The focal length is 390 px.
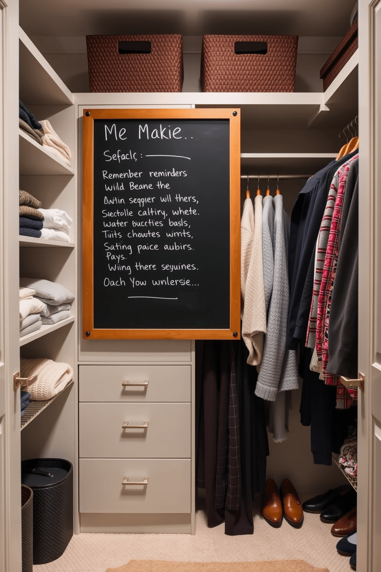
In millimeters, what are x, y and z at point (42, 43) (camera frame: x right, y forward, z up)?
(-782, 2055, 1279)

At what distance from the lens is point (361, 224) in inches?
42.3

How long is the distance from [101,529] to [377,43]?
2.15m

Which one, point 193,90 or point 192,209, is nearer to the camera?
point 192,209

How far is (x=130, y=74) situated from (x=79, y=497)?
1953 mm

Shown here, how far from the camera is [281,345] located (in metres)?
1.75

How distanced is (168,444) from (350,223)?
4.16 ft

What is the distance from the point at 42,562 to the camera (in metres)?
1.63

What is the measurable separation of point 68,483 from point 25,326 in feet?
2.66

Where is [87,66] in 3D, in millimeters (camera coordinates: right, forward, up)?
(-537, 2033, 1147)

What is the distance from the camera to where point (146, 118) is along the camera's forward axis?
1730mm

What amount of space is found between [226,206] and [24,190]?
3.11 feet

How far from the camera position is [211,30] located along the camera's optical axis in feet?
6.45

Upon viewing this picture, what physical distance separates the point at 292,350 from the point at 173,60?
4.51ft

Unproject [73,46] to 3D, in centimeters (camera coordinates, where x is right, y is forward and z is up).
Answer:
(-62, 205, 126)

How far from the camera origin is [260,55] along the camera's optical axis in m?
1.75

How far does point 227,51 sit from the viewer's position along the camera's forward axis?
1.74m

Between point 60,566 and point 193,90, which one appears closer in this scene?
point 60,566

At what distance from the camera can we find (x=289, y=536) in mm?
1813

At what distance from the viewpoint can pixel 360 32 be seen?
42.9 inches
